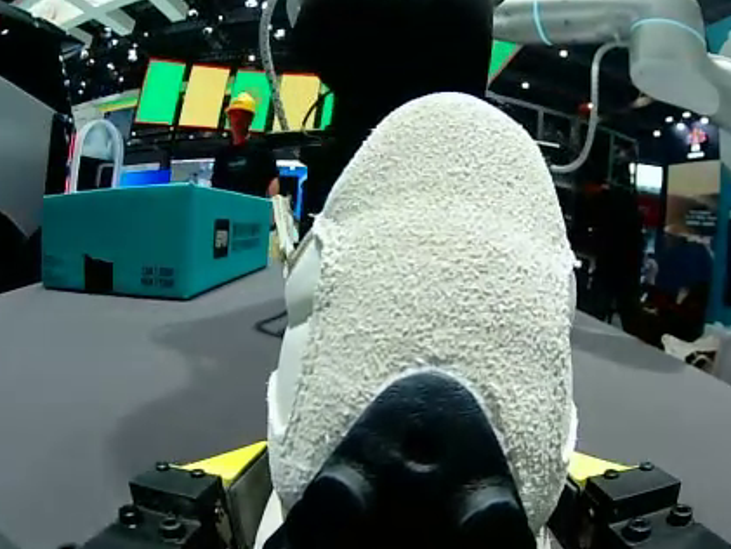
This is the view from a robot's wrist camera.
Which of the surface at (x=625, y=414) and the surface at (x=301, y=459) is at the front, depth-wise? Format: JSON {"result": "surface at (x=301, y=459)"}
Which sits further from the lens, the surface at (x=155, y=141) or the surface at (x=664, y=343)? Format: JSON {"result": "surface at (x=155, y=141)"}
distance the surface at (x=155, y=141) and the surface at (x=664, y=343)
In inches, please. Format: JSON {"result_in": 266.6}
